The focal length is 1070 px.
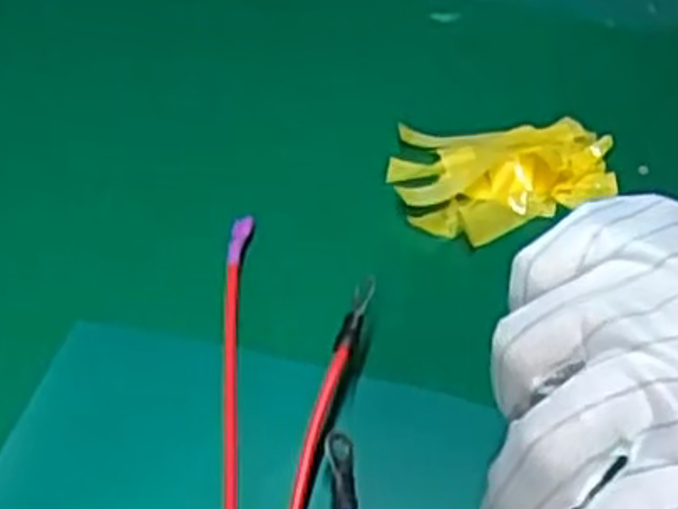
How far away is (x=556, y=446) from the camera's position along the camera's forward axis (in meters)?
0.237

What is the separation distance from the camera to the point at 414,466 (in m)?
0.348

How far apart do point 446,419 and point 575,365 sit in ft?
0.379

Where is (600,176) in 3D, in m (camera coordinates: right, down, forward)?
(0.113, -0.033, 0.451)

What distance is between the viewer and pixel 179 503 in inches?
13.80

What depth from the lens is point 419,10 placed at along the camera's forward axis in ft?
1.733

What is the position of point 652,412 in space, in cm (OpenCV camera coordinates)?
(7.0, 3.5, 23.6)

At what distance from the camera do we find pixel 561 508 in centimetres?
24.3

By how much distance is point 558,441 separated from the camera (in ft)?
0.779

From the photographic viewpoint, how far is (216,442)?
14.38 inches

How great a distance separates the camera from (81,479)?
350 millimetres

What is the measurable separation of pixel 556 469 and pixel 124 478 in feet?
0.534

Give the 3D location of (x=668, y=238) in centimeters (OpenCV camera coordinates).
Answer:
(8.1, -0.4, 25.6)

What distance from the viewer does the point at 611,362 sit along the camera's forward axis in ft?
0.794
